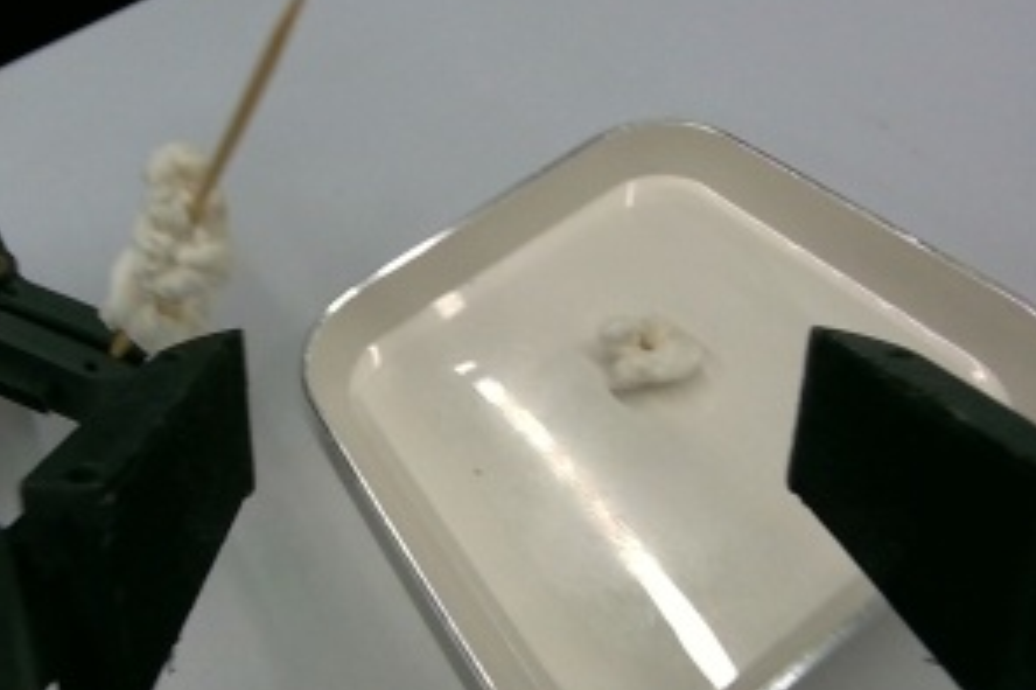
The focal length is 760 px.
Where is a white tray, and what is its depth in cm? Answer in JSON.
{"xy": [638, 583], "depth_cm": 17.1}
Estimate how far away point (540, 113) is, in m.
0.294
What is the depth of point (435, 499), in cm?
19.8
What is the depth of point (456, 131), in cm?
30.1
